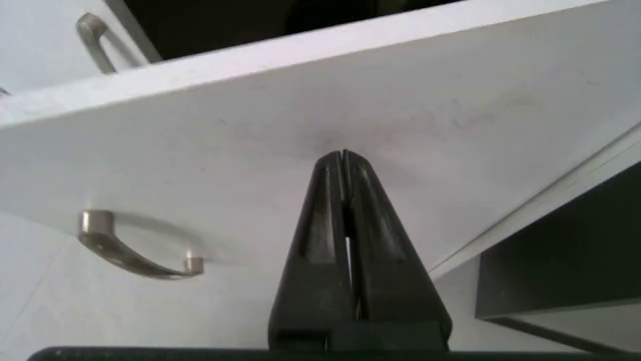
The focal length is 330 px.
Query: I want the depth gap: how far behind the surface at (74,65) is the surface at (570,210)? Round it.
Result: About 0.27 metres.
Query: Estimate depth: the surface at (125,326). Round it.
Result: About 0.92 metres.
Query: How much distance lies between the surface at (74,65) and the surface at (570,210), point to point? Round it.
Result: About 0.65 metres.
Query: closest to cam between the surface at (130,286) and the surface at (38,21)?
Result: The surface at (38,21).
